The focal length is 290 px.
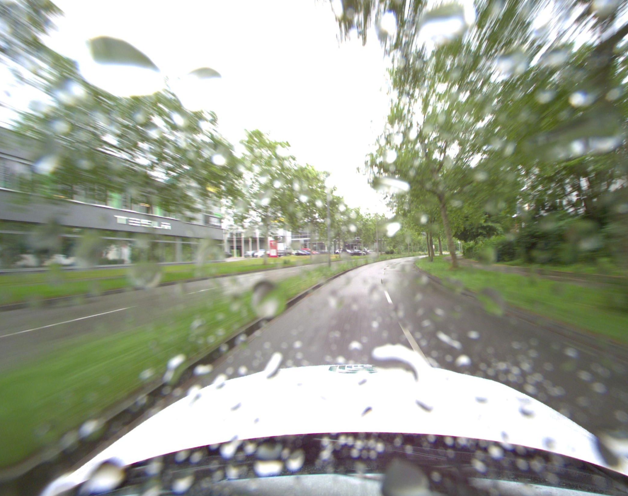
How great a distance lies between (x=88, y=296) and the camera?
1194cm

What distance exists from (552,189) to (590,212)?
4.04 meters

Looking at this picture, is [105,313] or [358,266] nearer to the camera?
[105,313]

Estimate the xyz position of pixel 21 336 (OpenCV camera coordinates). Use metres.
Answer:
(-5.72, 1.74, 6.55)

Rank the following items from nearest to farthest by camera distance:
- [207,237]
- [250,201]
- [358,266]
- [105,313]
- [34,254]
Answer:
[105,313], [250,201], [358,266], [207,237], [34,254]

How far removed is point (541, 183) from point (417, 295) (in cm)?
2861

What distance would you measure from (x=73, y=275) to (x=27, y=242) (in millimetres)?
34960

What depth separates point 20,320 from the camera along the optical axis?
812 cm

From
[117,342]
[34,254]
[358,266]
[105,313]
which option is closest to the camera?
[117,342]

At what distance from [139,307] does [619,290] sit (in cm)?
1243

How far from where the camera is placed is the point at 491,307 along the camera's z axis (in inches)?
312

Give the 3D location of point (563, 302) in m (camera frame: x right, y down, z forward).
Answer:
(6.17, 1.32, 6.54)

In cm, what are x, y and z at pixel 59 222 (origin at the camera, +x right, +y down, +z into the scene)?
(-1690, -164, 2207)

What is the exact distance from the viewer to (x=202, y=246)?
3892 centimetres

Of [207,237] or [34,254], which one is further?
[34,254]

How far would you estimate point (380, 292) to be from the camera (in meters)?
11.6

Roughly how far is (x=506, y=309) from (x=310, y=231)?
40.7 metres

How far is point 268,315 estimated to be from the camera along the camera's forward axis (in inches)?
278

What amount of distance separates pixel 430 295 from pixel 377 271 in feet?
46.0

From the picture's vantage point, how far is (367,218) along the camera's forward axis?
72.1 metres

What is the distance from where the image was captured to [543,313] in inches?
235

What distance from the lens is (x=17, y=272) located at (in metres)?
19.8

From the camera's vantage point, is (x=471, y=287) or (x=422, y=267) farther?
(x=422, y=267)
